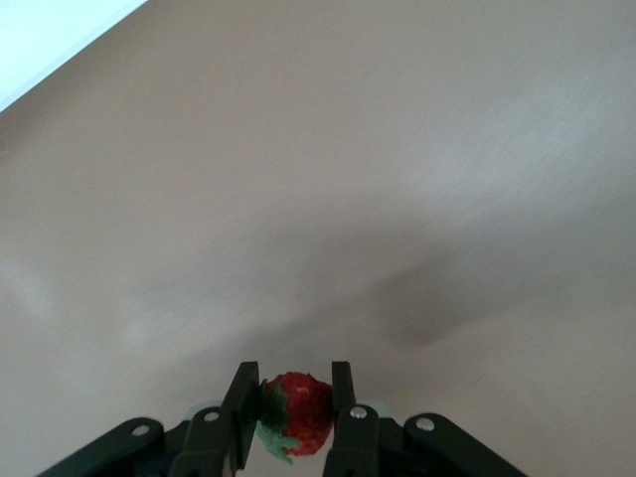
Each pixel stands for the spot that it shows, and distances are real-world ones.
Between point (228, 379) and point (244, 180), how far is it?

About 0.119 meters.

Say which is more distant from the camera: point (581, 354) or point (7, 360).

Point (7, 360).

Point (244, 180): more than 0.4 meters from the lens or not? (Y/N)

N.

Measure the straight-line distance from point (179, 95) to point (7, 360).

About 0.227 meters.

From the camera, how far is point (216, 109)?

About 0.217 meters.

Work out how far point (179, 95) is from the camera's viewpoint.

About 0.221 meters.

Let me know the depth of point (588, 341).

About 0.181 meters.

